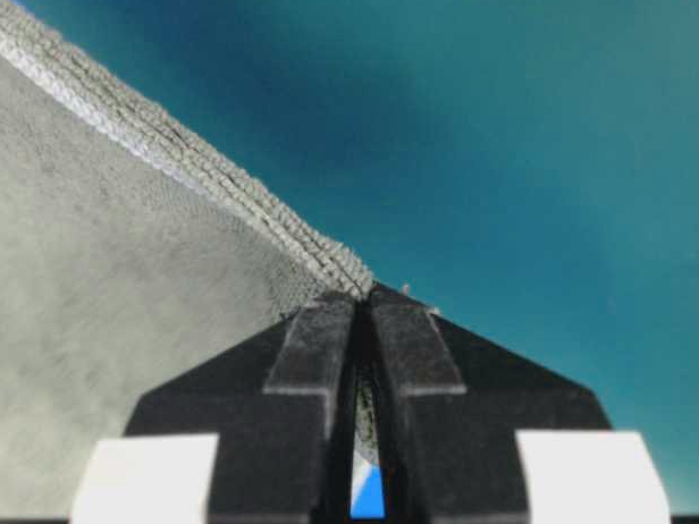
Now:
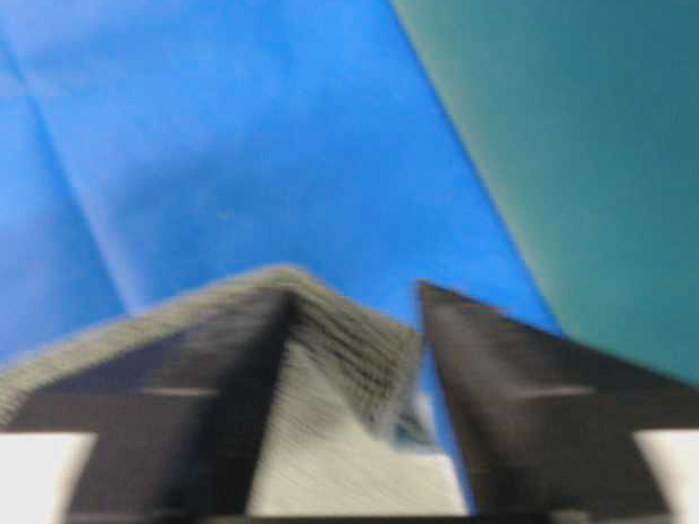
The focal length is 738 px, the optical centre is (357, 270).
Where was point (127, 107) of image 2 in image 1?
out of view
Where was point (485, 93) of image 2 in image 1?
[86, 33]
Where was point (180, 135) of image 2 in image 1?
out of view
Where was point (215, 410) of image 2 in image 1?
on the gripper
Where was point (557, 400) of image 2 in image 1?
on the gripper
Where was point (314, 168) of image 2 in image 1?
out of view
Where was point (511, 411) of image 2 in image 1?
on the gripper
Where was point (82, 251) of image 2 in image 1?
out of view
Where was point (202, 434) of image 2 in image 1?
on the gripper
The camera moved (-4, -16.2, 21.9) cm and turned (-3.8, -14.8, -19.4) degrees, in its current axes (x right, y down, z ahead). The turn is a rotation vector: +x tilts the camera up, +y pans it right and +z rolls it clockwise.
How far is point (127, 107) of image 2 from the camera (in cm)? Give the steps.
Match in image 1: out of view, so can't triangulate
Depth by eye ≈ 32.0 cm
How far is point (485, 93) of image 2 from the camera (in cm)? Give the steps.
Match in image 1: (86, 33)
Lens distortion: small
Corrected for the turn = (86, 33) rotated by (3.8, 14.8, 19.4) degrees = (379, -54)
Shift in y = -54 - 93 = -147 px
Pixels from centre = -54 - 270 = -324 px
Depth = (focal length * move down - pixels from centre * move ahead) / shift = (738 * (-16.2) - (-324) * 21.9) / (-147) = (-11955.6 - (-7095.6)) / (-147) = -4860 / (-147) = 33.1 cm
